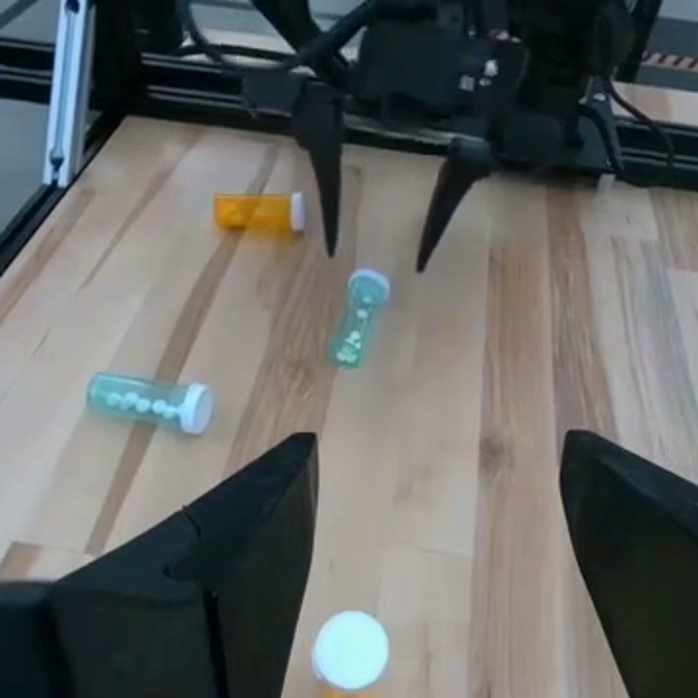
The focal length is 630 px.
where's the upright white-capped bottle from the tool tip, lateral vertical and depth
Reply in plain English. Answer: In gripper coordinates, the offset from the fingertips to the upright white-capped bottle is 0.022 metres left, 0.120 metres down and 0.073 metres forward.
